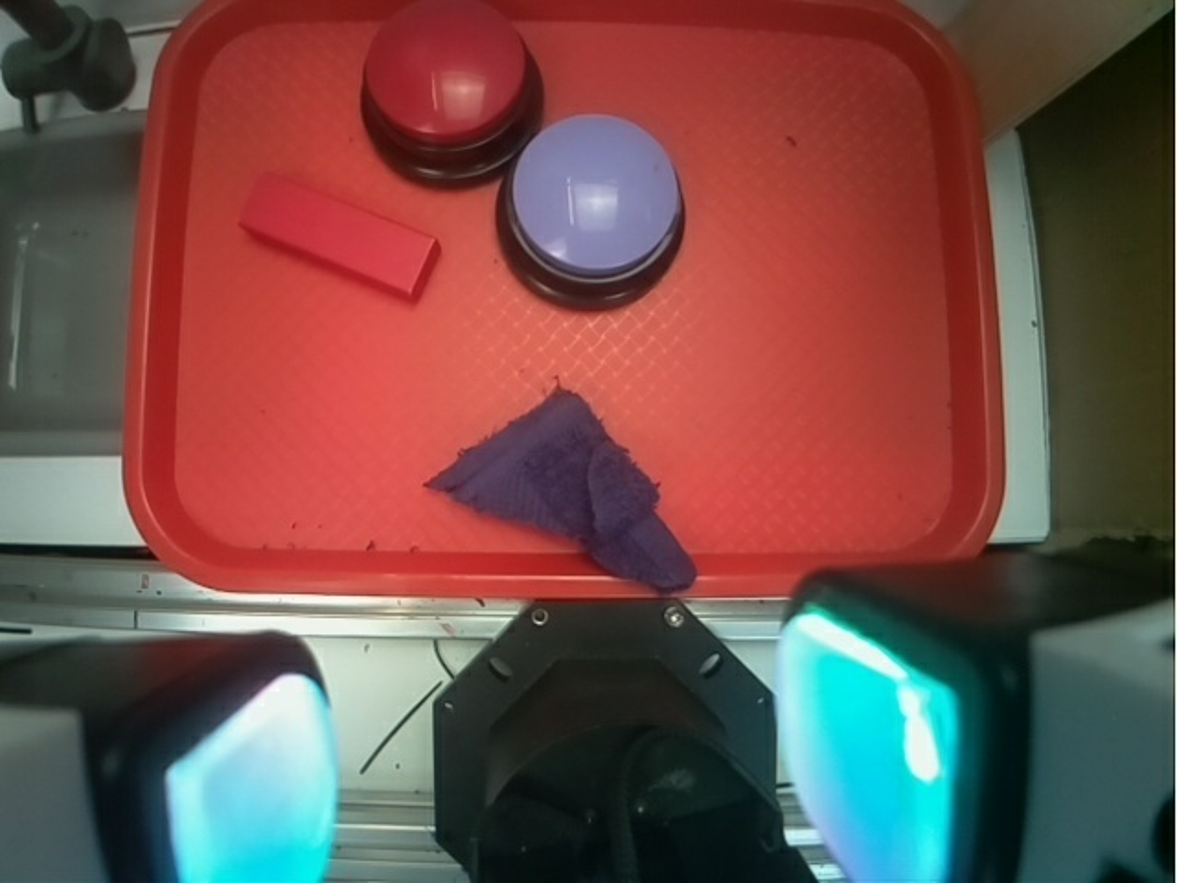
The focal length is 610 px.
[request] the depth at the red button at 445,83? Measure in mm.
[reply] 254 millimetres.
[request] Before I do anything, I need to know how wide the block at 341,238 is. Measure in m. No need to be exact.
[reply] Something like 0.03 metres.
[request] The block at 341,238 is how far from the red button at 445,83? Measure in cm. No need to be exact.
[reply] Around 8 centimetres, point to point.
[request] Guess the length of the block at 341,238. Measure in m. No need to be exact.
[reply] I'd say 0.09 metres.
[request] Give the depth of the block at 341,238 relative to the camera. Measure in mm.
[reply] 266 millimetres from the camera.
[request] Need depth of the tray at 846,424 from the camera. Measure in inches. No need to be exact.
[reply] Close to 11 inches.
